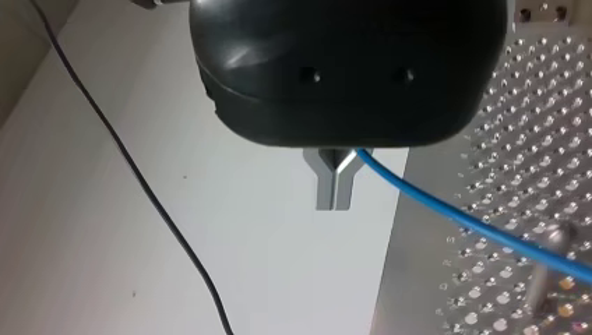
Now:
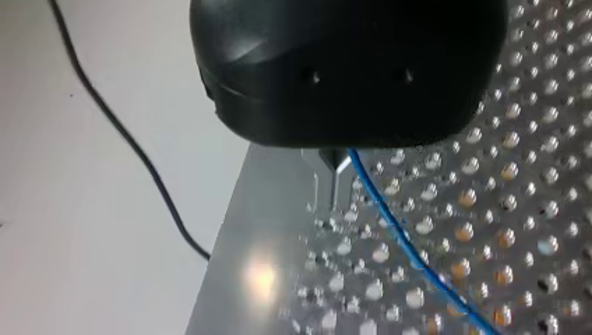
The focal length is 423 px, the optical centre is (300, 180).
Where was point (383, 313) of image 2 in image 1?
out of view
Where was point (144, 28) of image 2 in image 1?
[268, 246]
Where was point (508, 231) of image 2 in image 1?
out of view
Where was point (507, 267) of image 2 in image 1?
out of view
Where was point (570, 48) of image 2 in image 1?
out of view
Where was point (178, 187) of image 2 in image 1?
out of view
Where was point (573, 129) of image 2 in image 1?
out of view
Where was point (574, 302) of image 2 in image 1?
out of view
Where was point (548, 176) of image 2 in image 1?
out of view
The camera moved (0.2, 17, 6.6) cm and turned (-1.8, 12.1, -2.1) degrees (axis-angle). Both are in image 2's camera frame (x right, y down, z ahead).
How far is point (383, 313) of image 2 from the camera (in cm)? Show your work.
Match in image 1: out of view, so can't triangulate
Depth ≈ 21.3 cm
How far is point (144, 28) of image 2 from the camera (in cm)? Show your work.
Match in image 1: (268, 246)
Lens distortion: small
With the camera's turn undone = (268, 246) rotated by (1.8, -12.1, 2.1) degrees = (173, 232)
Disparity in y = 232 - 28 = 204 px
Pixels from centre = 232 - 180 = 52 px
Depth = (focal length * move down - pixels from centre * move ahead) / disparity = (423 * 17 - 52 * 6.6) / 204 = (7191 - 343.2) / 204 = 6847.8 / 204 = 33.6 cm
